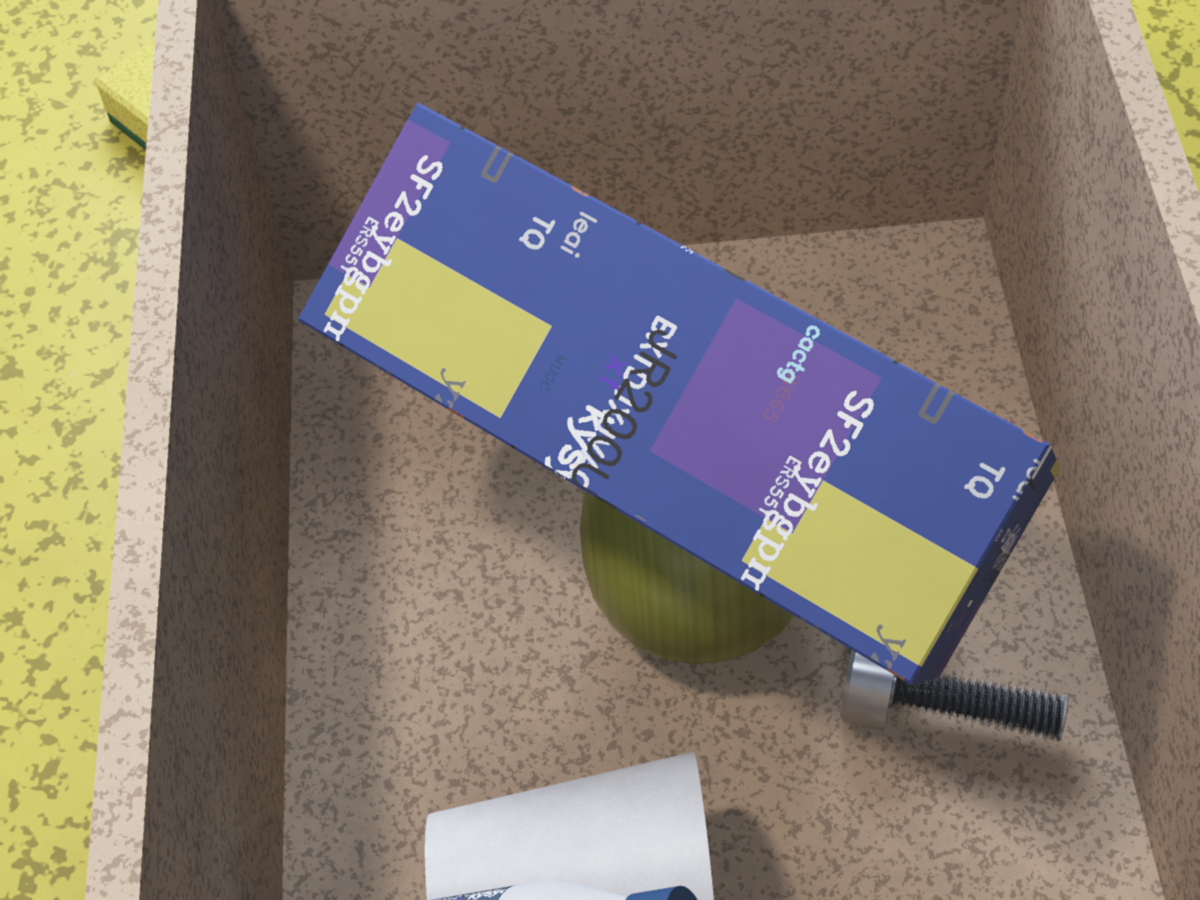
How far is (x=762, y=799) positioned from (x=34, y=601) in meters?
0.27

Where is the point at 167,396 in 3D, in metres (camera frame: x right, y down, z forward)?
(-0.116, -0.014, 0.503)

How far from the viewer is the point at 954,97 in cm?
69.0

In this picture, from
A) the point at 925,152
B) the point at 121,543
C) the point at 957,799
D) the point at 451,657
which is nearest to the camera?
the point at 121,543

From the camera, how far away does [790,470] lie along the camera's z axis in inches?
19.43

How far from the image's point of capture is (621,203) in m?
0.72

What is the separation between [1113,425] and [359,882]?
280 millimetres

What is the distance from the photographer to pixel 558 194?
518 millimetres

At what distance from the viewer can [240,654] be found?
56.5cm

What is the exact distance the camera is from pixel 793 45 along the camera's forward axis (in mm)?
663

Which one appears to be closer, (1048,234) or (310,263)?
(1048,234)

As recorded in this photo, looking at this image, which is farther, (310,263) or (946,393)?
(310,263)

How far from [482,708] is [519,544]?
0.216ft

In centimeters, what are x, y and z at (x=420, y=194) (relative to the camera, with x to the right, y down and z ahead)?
(-5.1, -7.2, 53.0)

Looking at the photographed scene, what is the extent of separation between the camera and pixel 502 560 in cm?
66.5

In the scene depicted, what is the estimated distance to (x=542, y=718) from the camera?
0.63 metres

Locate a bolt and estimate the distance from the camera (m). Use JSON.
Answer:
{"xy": [949, 697], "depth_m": 0.604}

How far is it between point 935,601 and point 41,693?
1.074 feet
